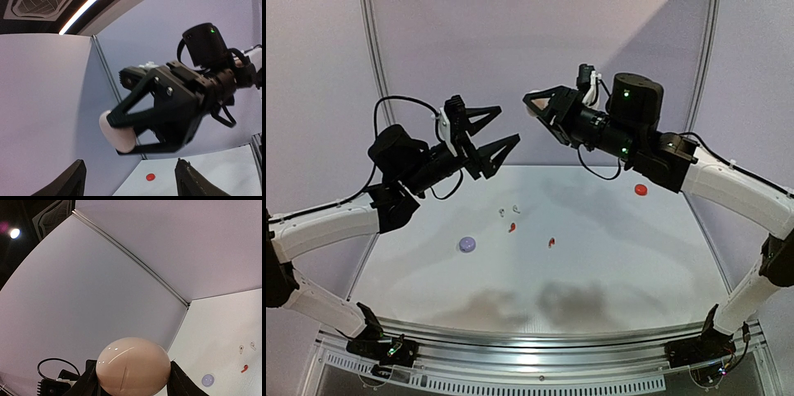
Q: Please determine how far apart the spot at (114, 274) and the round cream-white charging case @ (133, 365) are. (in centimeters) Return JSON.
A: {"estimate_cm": 69.5}
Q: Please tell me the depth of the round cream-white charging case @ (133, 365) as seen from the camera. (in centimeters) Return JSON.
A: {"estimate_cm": 7.8}
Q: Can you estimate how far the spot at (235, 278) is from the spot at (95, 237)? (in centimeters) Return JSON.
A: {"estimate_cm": 75.5}
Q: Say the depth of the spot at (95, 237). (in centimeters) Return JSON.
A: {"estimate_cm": 73.3}
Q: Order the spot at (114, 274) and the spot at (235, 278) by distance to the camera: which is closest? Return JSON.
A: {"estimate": "spot at (235, 278)"}
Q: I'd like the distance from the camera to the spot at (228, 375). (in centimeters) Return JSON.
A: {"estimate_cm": 35.4}
